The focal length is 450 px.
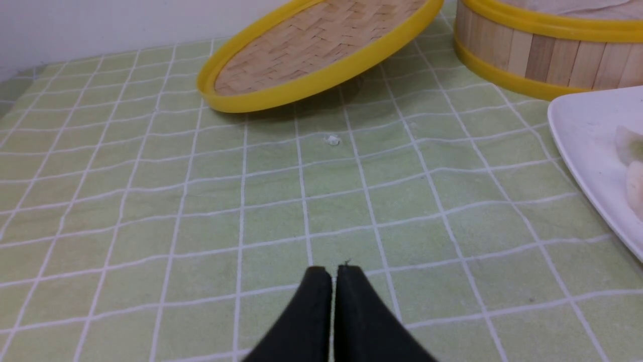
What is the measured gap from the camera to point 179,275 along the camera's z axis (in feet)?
1.017

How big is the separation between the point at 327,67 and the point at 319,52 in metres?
0.148

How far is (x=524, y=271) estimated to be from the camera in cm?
27.8

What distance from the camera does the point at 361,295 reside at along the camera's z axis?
96mm

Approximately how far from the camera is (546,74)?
401 mm

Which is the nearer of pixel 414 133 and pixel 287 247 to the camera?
pixel 287 247

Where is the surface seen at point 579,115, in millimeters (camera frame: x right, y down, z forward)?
(203, -56, 361)

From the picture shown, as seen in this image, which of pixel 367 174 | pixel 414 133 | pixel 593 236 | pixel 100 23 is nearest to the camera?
pixel 593 236

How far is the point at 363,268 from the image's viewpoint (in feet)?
0.968

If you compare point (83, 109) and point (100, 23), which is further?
point (100, 23)

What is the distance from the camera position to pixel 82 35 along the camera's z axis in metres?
0.605

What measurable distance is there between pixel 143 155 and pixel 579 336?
1.217ft

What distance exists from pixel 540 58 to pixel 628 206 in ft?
0.519

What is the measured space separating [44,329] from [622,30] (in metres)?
0.462

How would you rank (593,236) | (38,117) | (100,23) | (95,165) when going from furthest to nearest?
(100,23)
(38,117)
(95,165)
(593,236)

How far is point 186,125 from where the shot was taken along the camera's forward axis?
45.6 centimetres

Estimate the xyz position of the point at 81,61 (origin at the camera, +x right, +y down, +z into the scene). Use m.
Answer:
(-0.323, -0.168, 0.608)

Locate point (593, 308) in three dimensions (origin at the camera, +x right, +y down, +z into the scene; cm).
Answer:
(15.1, 6.8, 25.5)

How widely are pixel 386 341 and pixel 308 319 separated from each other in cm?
1.6

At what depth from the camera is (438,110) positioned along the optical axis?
41.9 centimetres

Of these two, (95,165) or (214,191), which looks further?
(95,165)

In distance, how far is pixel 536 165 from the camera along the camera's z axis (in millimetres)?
347

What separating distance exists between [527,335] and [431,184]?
0.427 feet
